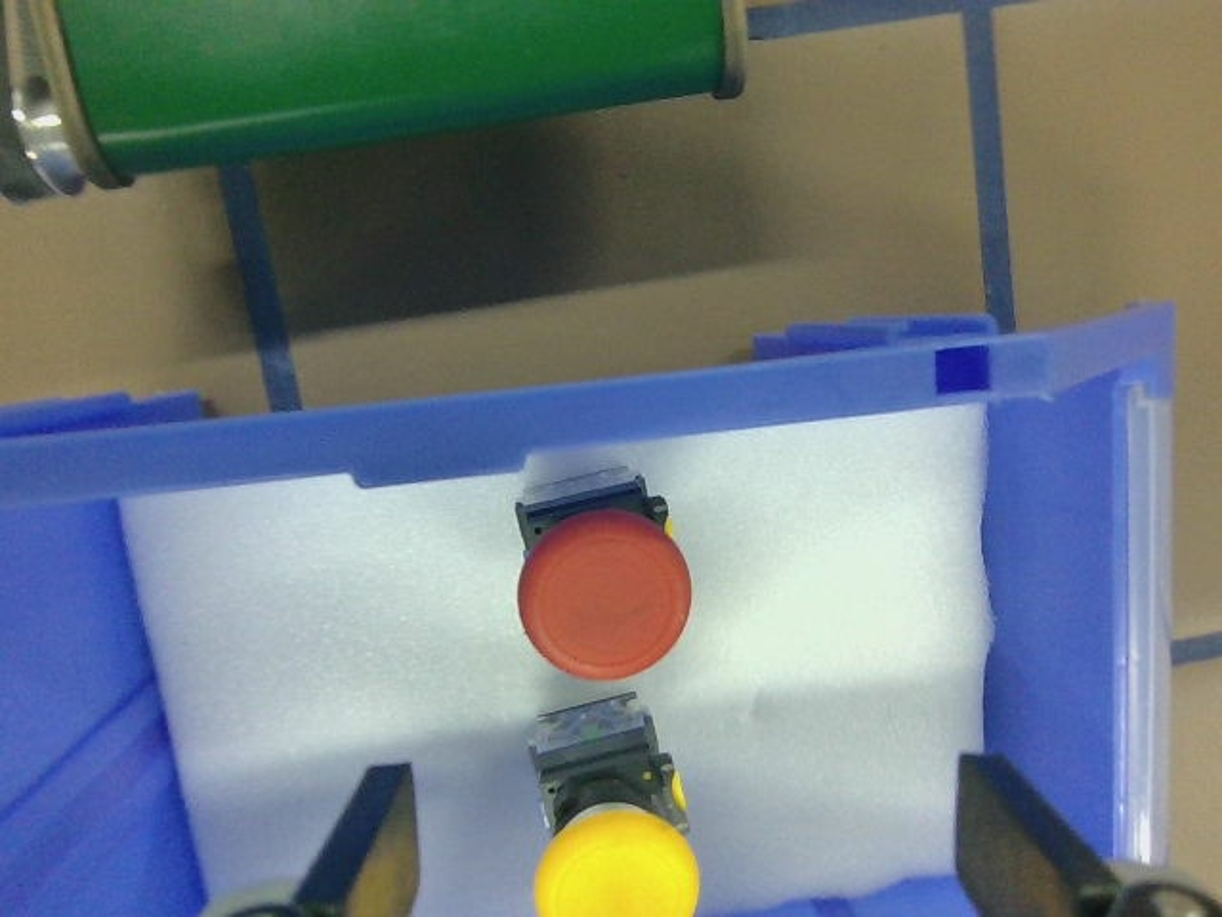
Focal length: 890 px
How do I get the round yellow cap at (621,860) to the location of the red button at (604,587)? Answer in camera directions: left/right, up/down, forward/back. [inches] Use signs: + is right and down and forward. Format: JSON
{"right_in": -0.1, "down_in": -2.5, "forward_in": -0.3}

Compared with 3 inches, is the red button wider? Format: JSON
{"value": false}

